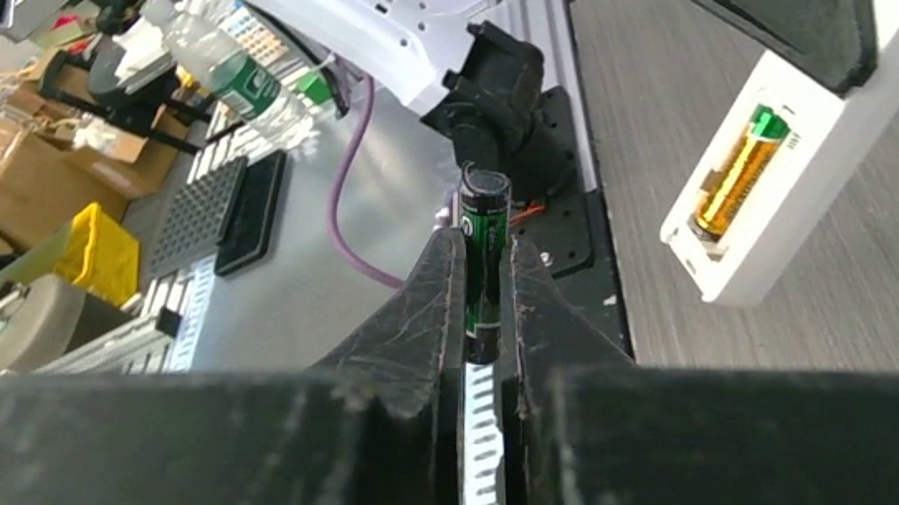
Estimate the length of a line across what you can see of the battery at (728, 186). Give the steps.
Physical size ~ 4.1 cm
Opposite edges: (700, 231), (776, 113)
Apparent size = sqrt((776 - 700)**2 + (231 - 113)**2) = 140 px
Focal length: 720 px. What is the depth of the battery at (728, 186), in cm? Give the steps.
Distance = focal length * physical size / apparent size = 720 * 4.1 / 140 = 21.1 cm
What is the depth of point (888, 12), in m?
0.172
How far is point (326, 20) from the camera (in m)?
0.469
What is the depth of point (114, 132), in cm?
314.7
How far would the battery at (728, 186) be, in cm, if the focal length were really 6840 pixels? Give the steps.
Distance = focal length * physical size / apparent size = 6840 * 4.1 / 140 = 200.3 cm
